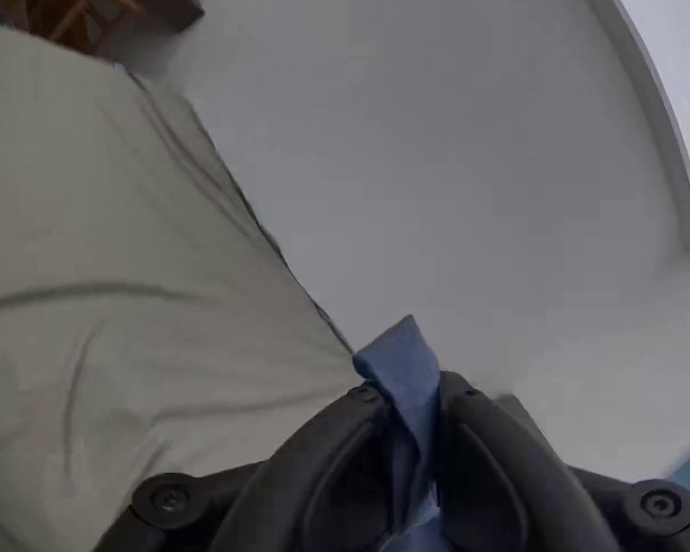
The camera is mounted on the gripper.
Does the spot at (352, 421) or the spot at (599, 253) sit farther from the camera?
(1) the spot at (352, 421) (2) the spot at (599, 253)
2
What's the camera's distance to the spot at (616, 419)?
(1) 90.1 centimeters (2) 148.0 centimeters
1
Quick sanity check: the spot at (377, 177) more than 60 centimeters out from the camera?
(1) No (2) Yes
2
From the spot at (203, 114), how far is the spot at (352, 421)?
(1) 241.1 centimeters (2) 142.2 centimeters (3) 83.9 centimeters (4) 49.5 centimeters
2
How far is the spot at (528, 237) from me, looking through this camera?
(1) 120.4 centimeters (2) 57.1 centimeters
1
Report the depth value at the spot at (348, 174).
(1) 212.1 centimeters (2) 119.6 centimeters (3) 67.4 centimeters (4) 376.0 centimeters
2
